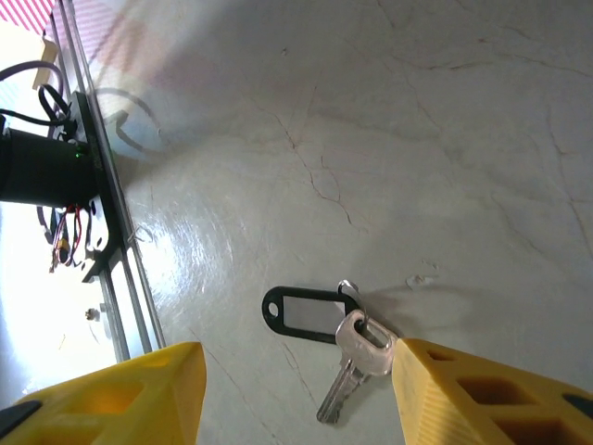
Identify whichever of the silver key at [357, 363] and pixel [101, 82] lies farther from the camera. pixel [101, 82]
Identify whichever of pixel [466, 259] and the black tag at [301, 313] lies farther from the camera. the black tag at [301, 313]
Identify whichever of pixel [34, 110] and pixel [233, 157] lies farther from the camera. pixel [34, 110]
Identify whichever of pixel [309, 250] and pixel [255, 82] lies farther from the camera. pixel [255, 82]
